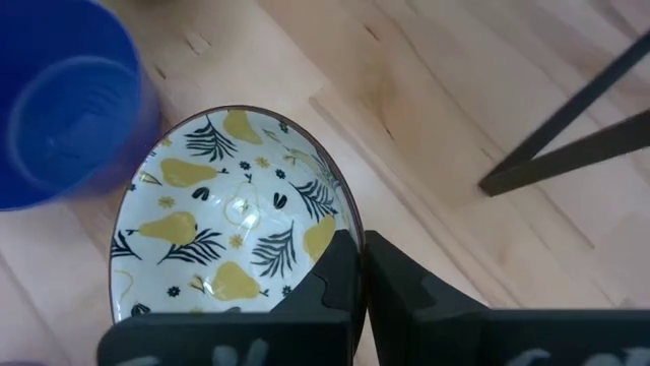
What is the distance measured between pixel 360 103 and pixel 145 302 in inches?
6.23

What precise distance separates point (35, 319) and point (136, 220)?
11.7cm

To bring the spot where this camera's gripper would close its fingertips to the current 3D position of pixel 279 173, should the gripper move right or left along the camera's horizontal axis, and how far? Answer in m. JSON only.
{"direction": "left", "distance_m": 0.029}

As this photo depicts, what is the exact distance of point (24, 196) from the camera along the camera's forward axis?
0.611ft

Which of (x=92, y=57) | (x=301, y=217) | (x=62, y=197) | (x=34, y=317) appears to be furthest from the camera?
(x=92, y=57)

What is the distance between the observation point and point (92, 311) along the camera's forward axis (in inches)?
7.29

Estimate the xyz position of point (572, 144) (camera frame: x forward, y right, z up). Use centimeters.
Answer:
(12.5, 9.4, 1.5)

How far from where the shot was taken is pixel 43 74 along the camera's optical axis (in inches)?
8.13

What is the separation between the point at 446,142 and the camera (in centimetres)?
20.5

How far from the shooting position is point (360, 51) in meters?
0.218

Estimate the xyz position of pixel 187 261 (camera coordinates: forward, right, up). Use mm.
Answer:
(140, -59, -32)

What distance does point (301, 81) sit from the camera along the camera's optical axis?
21.4 cm

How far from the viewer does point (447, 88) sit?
21.2cm

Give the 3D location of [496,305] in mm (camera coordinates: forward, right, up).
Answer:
(185, 96, -68)

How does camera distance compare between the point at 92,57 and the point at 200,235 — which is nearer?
the point at 200,235

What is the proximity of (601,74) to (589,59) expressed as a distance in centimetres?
1.3

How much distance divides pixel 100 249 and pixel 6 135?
0.093 metres

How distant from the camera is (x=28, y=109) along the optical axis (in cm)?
20.6

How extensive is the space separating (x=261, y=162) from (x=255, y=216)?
2.4 centimetres

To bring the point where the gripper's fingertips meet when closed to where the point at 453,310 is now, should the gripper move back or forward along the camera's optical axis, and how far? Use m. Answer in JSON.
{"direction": "back", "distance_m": 0.051}

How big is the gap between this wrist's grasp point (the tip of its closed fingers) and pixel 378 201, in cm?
9.1

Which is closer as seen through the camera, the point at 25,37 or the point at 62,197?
the point at 62,197

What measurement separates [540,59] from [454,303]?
22.2 centimetres

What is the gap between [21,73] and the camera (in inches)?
7.88

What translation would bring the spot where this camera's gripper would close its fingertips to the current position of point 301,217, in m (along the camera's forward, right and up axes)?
(0.023, -0.021, 0.006)

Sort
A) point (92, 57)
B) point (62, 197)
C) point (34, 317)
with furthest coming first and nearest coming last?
point (92, 57) > point (34, 317) > point (62, 197)

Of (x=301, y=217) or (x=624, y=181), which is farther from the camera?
(x=624, y=181)
